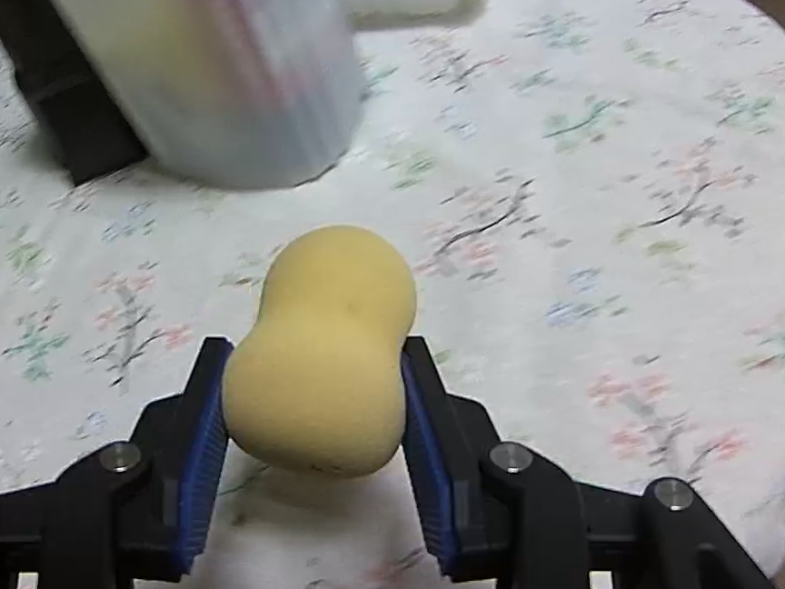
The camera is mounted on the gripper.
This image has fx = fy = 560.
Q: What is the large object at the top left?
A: It is a pale, cloudy container, blurred and partly out of view.
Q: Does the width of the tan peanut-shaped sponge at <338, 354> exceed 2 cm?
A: yes
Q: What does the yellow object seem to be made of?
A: It seems to be made of soft foam, like a sponge.
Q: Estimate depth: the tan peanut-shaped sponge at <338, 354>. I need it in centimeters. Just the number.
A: 10.0
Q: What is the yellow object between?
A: The yellow object is between the two black and blue gripper fingers.
